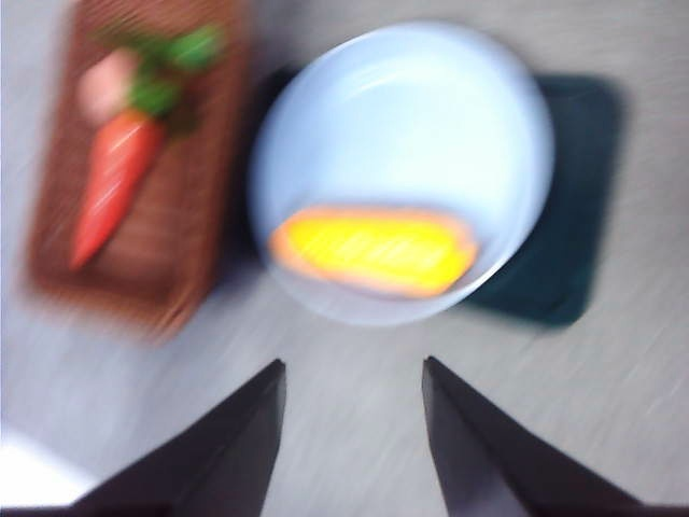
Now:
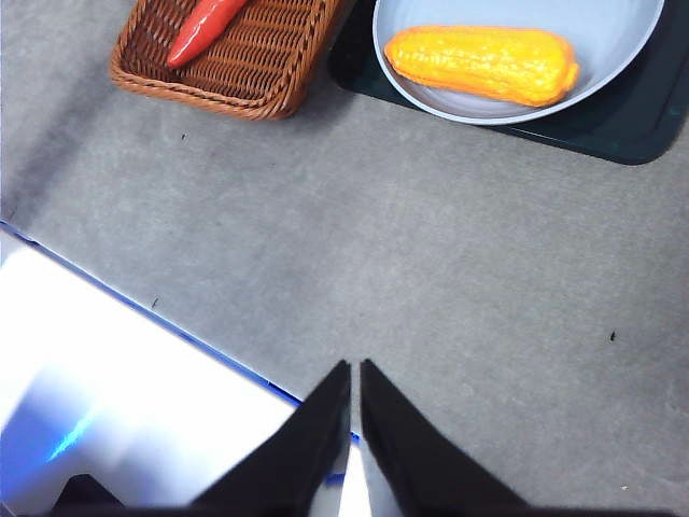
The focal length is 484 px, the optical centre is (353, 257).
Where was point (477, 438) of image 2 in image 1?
out of view
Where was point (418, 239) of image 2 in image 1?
[355, 425]
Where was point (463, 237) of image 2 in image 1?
[397, 421]
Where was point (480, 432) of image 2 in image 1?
out of view
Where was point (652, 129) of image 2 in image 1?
[563, 293]
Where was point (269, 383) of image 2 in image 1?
out of view
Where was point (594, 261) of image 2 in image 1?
hidden
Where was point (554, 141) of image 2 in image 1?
[468, 311]
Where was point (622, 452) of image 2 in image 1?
out of view
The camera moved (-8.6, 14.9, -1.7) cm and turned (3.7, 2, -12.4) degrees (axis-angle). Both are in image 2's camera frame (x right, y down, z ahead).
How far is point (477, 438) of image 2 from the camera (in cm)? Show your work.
Match in image 1: out of view, so can't triangulate
Depth ≈ 30.3 cm
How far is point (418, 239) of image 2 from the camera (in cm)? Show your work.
Match in image 1: (355, 425)
Lens distortion: small
Corrected for the turn = (355, 425) rotated by (-3.7, -2, 12.4) degrees = (298, 456)
Shift in y = 456 − 239 = 217 px
Pixels from centre = 456 − 257 = 199 px
Depth = (focal length × move down − pixels from centre × move ahead) ÷ shift = (484 × 14.9 − 199 × (-1.7)) ÷ 217 = (7211.6 − (-338.3)) ÷ 217 = 7549.9 ÷ 217 = 34.8 cm
